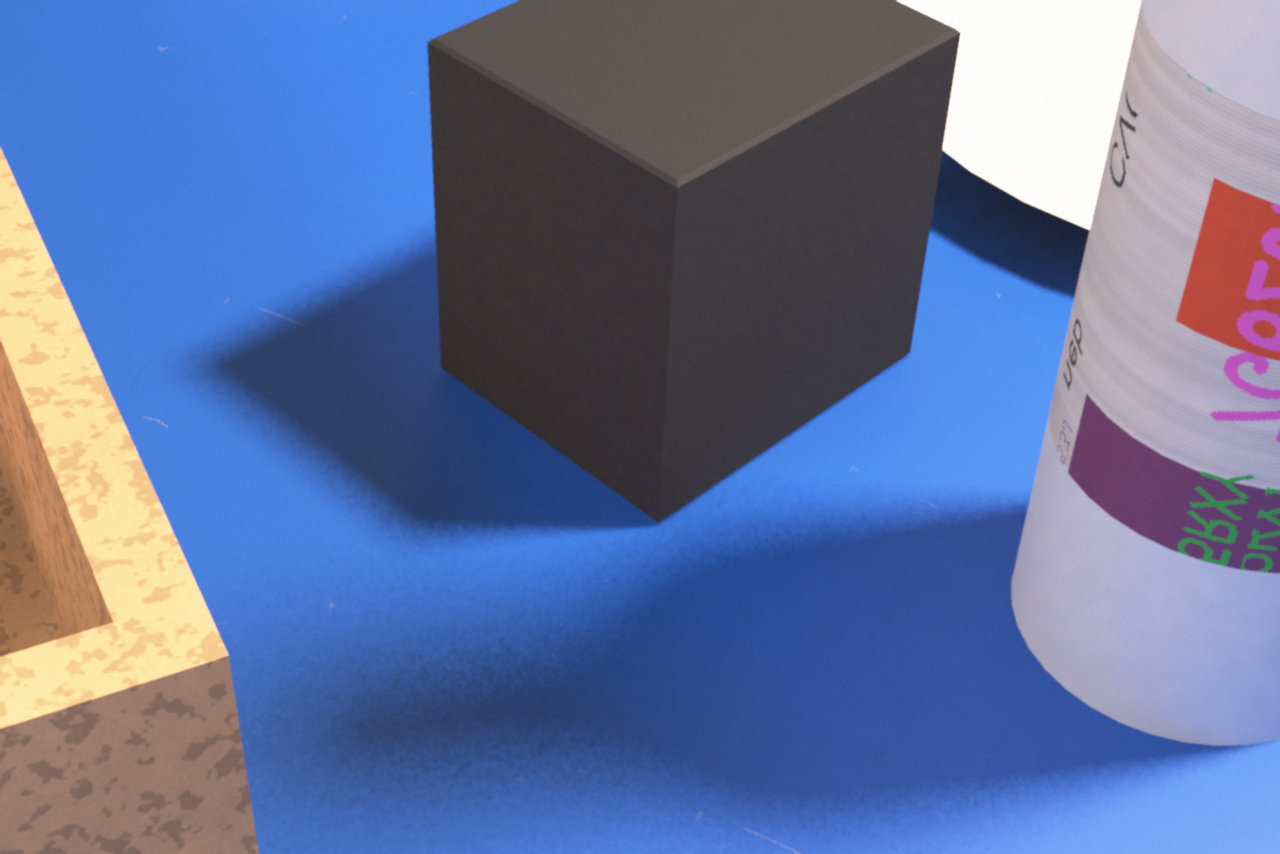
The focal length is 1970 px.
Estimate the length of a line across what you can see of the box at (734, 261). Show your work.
Physical span: about 9.3 cm
Edge pixels: (437, 261), (924, 261)
Apparent span = 924 - 437 = 487 px
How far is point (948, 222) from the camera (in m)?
0.432
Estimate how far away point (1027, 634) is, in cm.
33.7
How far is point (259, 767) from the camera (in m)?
0.312
